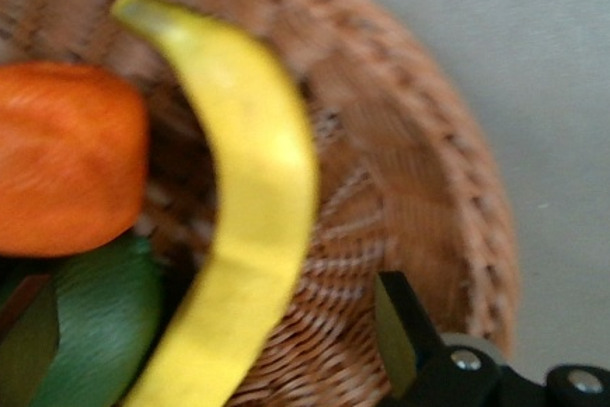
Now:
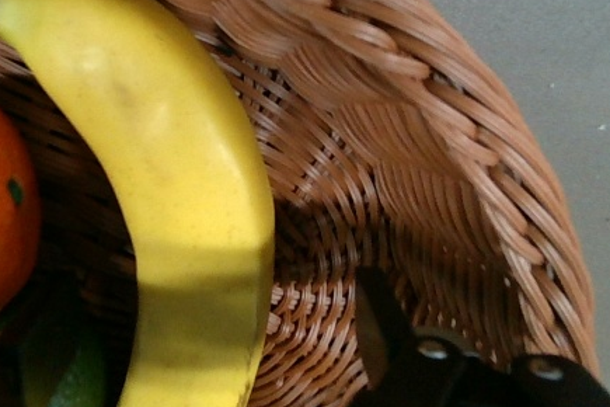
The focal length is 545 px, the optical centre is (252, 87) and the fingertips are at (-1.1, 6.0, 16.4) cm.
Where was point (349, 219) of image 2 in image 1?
[358, 232]
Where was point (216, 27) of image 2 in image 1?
[307, 76]
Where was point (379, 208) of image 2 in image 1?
[381, 228]
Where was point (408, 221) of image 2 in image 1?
[400, 239]
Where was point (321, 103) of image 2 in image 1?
[362, 144]
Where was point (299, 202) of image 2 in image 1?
[327, 211]
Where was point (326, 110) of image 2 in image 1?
[363, 149]
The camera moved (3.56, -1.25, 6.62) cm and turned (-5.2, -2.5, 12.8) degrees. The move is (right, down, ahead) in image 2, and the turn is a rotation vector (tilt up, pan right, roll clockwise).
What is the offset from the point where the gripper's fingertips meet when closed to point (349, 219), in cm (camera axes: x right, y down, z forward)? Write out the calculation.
Match in image 1: (358, 232)
Lens distortion: small
With the camera's turn undone = (358, 232) rotated by (5.2, 2.5, -12.8) degrees = (405, 152)
Disparity in y = 152 - 219 = -67 px
Pixels from centre = 152 - 87 = 65 px
Depth = (focal length * move down - pixels from centre * move ahead) / disparity = (545 * (-1.25) - 65 * 6.62) / (-67) = (-681.25 - 430.3) / (-67) = -1111.55 / (-67) = 16.6 cm
Right of the camera = (x - centre x) * depth / focal length = (349 - 252) * 16.6 / 545 = 3.0 cm
Down from the camera = (y - centre y) * depth / focal length = (219 - 87) * 16.6 / 545 = 4.0 cm
From the fingertips = (right, down, depth) - fingertips = (3.0, 4.0, 16.6) - (-1.1, 6.0, 16.4) = (4.1, -2.0, 0.2) cm
Between the fingers? no
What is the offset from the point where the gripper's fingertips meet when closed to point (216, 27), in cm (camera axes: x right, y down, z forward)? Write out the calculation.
Match in image 1: (307, 76)
Lens distortion: small
With the camera's turn undone = (307, 76) rotated by (5.2, 2.5, -12.8) degrees = (322, 12)
Disparity in x = 322 - 216 = 106 px
Pixels from centre = 322 - 252 = 70 px
Depth = (focal length * move right - pixels from centre * move ahead) / disparity = (545 * 3.56 - 70 * 6.62) / 106 = (1940.2 - 463.4) / 106 = 1476.8 / 106 = 13.9 cm
Right of the camera = (x - centre x) * depth / focal length = (216 - 252) * 13.9 / 545 = -0.9 cm
Down from the camera = (y - centre y) * depth / focal length = (27 - 87) * 13.9 / 545 = -1.5 cm
From the fingertips = (right, down, depth) - fingertips = (-0.9, -1.5, 13.9) - (-1.1, 6.0, 16.4) = (0.2, -7.5, -2.5) cm
Between the fingers? no
